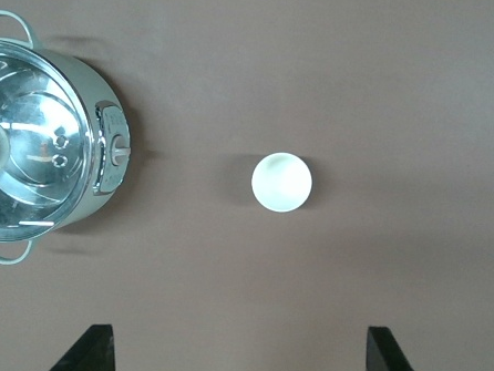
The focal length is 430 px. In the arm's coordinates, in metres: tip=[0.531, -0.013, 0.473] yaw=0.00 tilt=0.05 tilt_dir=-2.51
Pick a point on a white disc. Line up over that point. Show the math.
White disc: at (281, 183)
Going straight down, the gripper lands at: (272, 196)
Error right in the picture ≈ 0.013 m
Error up in the picture ≈ 0.017 m
Picture right, in the arm's axes = (cos(yaw), sin(yaw)) = (cos(0.00), sin(0.00)) = (1.000, 0.000)
Picture up, in the arm's axes = (-sin(yaw), cos(yaw)) = (0.000, 1.000)
Move = error right × picture right + error up × picture up = 0.013 × (1.000, 0.000) + 0.017 × (0.000, 1.000) = (0.013, 0.017) m
Goal = tip + move = (0.531, -0.013) + (0.013, 0.017) = (0.544, 0.004) m
Length of the move = √(0.013² + 0.017²) = 0.021 m
Lined up before the move (within 0.02 m)? 0.021 ≥ 0.02, so no
